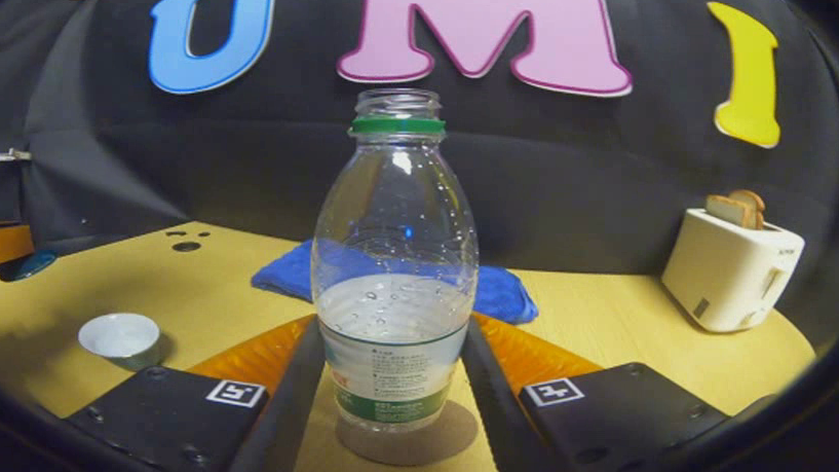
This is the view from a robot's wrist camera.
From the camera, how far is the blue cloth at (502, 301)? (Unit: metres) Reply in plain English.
The blue cloth at (502, 301) has a depth from the camera of 0.359 m.

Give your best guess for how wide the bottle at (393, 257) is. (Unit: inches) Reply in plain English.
The bottle at (393, 257) is approximately 2.3 in in width.

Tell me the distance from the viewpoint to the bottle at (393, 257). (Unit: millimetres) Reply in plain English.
The bottle at (393, 257) lies at roughly 107 mm from the camera.

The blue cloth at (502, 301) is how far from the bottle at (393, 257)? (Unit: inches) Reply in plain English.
The 3D distance between the bottle at (393, 257) and the blue cloth at (502, 301) comes to 11.7 in.

